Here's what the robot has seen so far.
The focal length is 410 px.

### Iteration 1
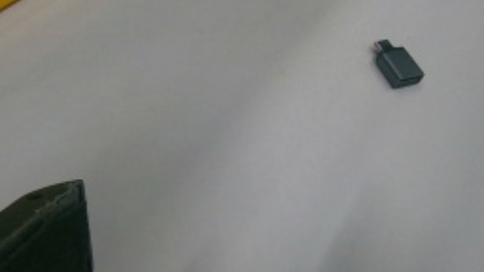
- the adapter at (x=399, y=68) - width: 16 millimeters

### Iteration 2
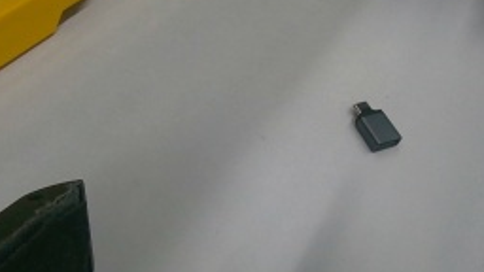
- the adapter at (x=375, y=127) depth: 190 millimeters
